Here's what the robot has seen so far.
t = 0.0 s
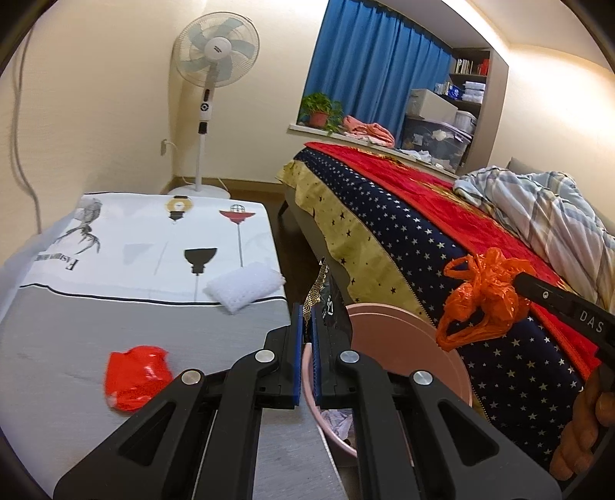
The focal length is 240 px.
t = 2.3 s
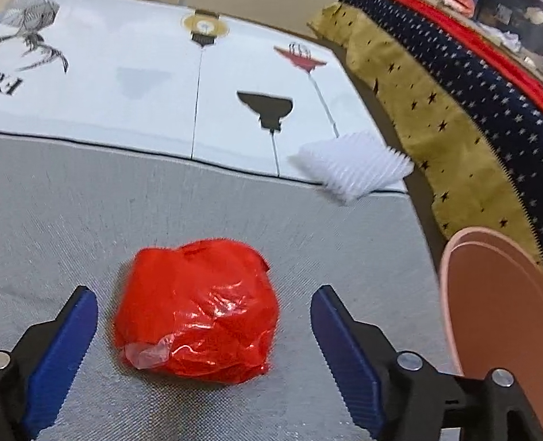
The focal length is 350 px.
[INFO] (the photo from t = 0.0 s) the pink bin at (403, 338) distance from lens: 35cm
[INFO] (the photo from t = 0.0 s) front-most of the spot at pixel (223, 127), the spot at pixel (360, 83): the spot at pixel (223, 127)
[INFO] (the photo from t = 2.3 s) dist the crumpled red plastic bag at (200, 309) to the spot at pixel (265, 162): 15cm
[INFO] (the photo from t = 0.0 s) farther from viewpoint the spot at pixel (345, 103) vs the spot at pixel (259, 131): the spot at pixel (345, 103)
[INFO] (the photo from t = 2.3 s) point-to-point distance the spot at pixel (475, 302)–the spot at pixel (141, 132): 41cm
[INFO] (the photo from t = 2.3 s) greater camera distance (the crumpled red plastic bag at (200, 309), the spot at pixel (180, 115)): the spot at pixel (180, 115)
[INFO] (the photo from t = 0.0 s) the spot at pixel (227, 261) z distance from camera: 35cm
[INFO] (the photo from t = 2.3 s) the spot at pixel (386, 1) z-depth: 77cm
